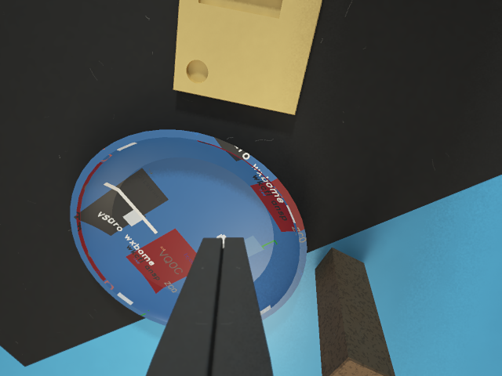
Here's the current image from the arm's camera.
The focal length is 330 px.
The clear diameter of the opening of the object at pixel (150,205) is 16.9 cm.
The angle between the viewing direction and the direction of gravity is 27 deg.
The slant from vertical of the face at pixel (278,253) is 56 deg.
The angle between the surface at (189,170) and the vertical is 90 deg.
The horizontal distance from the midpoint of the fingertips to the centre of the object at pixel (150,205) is 9.7 cm.
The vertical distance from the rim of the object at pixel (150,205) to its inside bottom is 1.6 cm.
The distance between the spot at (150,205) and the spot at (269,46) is 14.4 cm.
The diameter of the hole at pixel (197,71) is 1.4 cm.
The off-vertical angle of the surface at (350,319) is 0 deg.
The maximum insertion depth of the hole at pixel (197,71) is 0.4 cm.
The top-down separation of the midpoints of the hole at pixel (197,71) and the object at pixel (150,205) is 12.4 cm.
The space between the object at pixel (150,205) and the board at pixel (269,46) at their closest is 2.4 cm.
